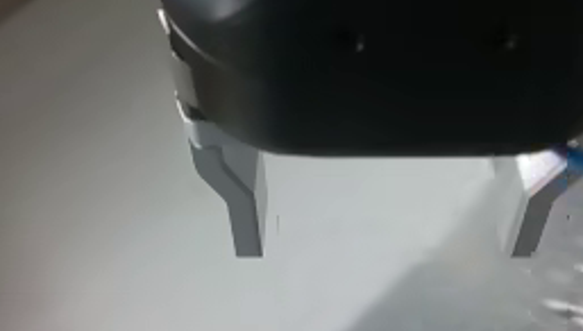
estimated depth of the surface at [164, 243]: 1.32 m
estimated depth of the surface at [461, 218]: 0.28 m
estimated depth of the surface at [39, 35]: 2.08 m
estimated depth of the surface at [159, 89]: 1.67 m
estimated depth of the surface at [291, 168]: 1.33 m
